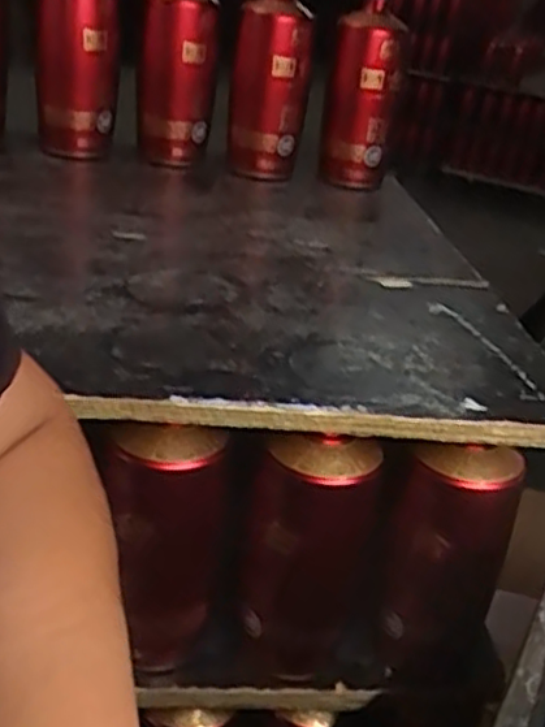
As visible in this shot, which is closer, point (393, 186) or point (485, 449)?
point (485, 449)

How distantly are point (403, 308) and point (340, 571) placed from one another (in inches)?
7.94

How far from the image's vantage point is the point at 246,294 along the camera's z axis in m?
0.619

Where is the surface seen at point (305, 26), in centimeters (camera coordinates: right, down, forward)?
(3.6, -36.4, 91.0)

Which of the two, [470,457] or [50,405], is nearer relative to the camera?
[50,405]

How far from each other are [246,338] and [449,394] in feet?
0.439

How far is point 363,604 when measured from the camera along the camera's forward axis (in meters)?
0.564

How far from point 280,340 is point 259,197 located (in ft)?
1.347

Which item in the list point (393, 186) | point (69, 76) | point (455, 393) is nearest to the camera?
point (455, 393)

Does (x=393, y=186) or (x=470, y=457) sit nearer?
(x=470, y=457)

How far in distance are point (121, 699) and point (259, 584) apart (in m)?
0.277

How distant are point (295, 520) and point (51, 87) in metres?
0.582

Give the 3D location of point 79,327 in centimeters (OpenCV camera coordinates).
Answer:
(-11.7, -2.2, 52.1)

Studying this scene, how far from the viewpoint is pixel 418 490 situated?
53.1 centimetres

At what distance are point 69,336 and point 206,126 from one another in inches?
19.50

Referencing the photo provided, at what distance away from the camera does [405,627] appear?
0.575 m

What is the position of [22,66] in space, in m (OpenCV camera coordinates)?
(-0.269, -0.320, 0.924)

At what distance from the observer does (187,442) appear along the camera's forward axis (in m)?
0.500

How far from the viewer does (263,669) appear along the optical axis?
1.830 ft

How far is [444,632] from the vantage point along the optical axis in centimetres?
58.1

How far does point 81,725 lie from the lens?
260 millimetres

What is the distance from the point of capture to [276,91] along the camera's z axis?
915 millimetres

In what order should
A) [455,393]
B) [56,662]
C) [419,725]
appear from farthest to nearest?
[419,725] → [455,393] → [56,662]
